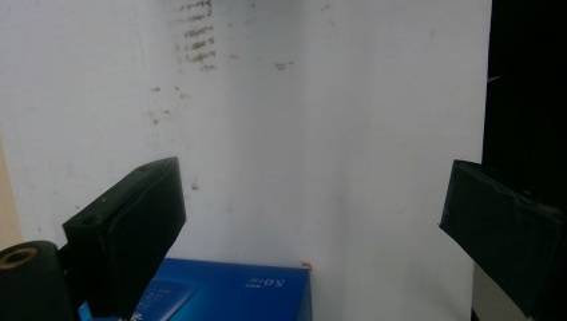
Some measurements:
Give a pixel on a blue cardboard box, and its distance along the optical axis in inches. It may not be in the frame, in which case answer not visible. (x=234, y=294), 9.8 inches
